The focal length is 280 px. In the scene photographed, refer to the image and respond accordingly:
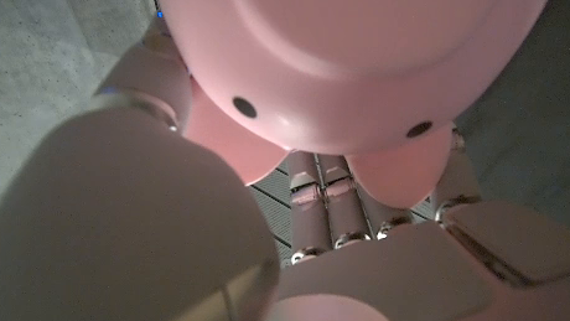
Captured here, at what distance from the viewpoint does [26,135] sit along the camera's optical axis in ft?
2.771

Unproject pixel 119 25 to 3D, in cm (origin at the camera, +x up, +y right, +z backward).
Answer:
(38.3, -50.8, -94.5)

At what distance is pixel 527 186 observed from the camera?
1.778 feet

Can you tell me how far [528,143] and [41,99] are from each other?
120.4 cm

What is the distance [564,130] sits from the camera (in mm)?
457

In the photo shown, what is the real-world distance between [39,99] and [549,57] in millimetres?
1184

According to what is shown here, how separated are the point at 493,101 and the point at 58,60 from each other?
1090 mm

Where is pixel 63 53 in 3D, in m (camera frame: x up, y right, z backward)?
(0.269, -0.609, -0.856)

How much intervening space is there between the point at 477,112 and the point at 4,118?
113.8 centimetres

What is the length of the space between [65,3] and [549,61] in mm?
1113

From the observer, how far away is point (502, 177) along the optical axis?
56.3 centimetres

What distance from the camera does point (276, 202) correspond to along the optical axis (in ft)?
5.088

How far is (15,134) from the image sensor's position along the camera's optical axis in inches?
32.47

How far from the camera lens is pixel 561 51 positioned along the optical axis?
0.411m

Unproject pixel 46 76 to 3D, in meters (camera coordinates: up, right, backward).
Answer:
(0.207, -0.644, -0.840)

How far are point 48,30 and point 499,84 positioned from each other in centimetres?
108.0

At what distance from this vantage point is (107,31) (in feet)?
3.037

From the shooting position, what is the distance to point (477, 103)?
0.522 metres
